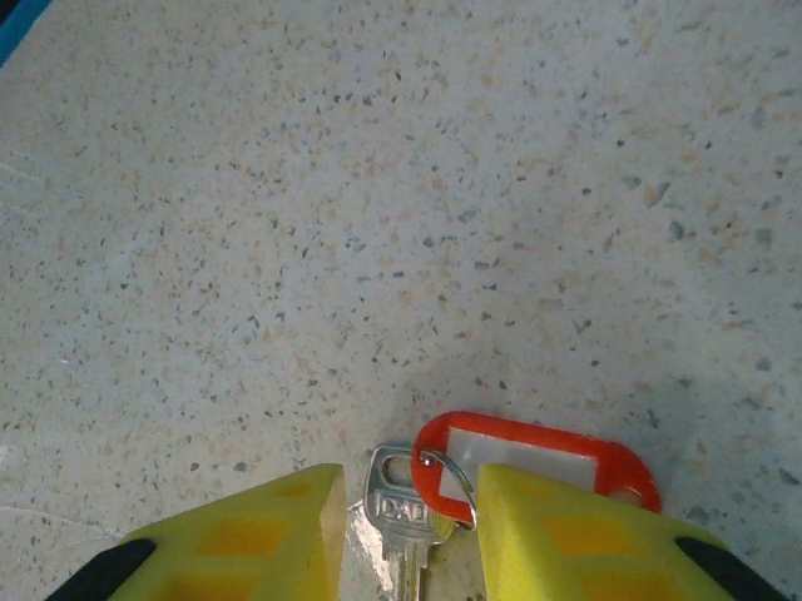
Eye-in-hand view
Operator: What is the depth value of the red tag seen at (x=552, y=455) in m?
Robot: 0.097
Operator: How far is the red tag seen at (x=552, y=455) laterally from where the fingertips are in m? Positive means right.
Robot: 0.028
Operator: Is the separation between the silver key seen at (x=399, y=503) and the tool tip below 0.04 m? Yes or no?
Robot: yes
